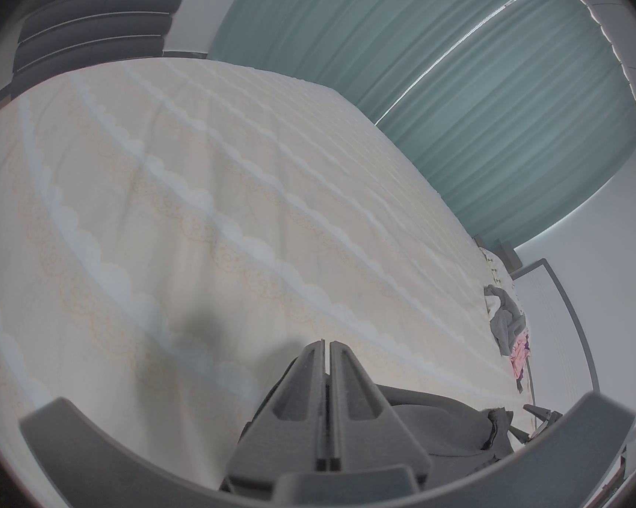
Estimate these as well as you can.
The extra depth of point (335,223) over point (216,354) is 119 millimeters.
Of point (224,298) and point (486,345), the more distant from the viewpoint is point (486,345).
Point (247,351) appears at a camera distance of 100 millimeters.
